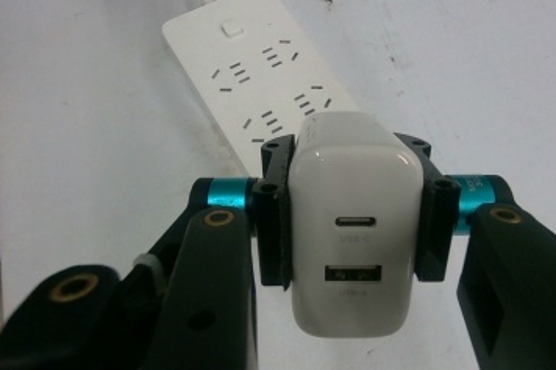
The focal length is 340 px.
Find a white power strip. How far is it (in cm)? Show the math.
Pixel: (263, 78)
Endpoints: (205, 104), (306, 36)
Size in the image = sqrt((306 - 205)^2 + (104 - 36)^2) = 122 px
True size: about 8.7 cm
Depth = focal length * true size / size in the image = 340 * 8.7 / 122 = 24.2 cm
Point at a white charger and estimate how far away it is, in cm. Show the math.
Pixel: (355, 178)
Endpoints: (292, 224), (417, 224)
Size in the image = 417 - 292 = 125 px
True size: about 3.1 cm
Depth = focal length * true size / size in the image = 340 * 3.1 / 125 = 8.4 cm
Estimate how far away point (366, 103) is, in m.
0.266
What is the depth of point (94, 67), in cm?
25.0
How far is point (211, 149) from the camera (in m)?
0.241
